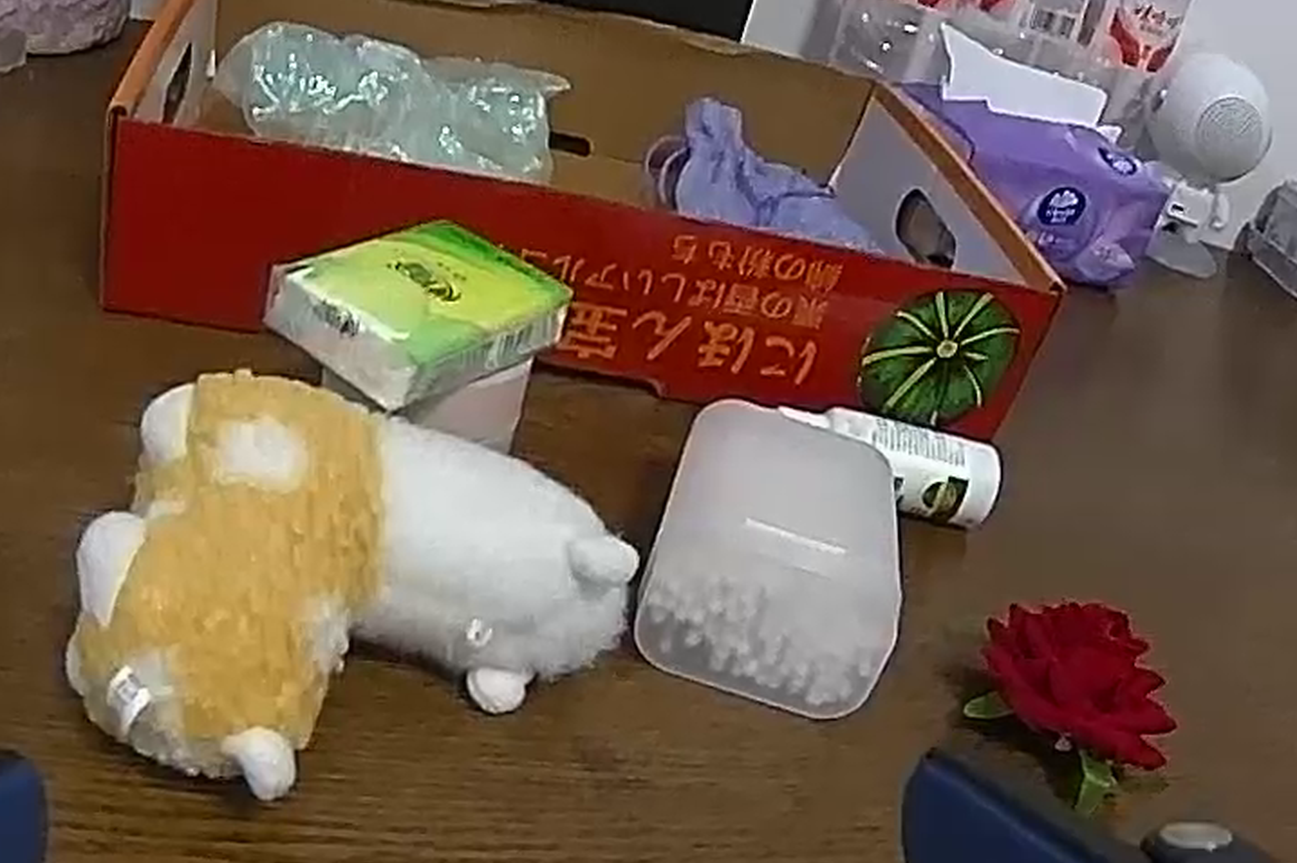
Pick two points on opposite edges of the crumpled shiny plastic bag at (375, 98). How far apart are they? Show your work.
Real size ≈ 13.9 cm
Opposite edges: (213, 70), (550, 129)
Size in pixels = √((550 − 213)² + (129 − 70)²) = 342 px
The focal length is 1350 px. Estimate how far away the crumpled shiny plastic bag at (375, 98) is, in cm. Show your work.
Distance = focal length × real size ÷ size in pixels = 1350 × 13.9 ÷ 342 = 54.9 cm
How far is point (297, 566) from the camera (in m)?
0.278
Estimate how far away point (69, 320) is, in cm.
42.9
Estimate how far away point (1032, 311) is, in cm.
44.8
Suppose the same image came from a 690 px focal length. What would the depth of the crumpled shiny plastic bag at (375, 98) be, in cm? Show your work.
Distance = focal length × real size ÷ size in pixels = 690 × 13.9 ÷ 342 = 28.0 cm
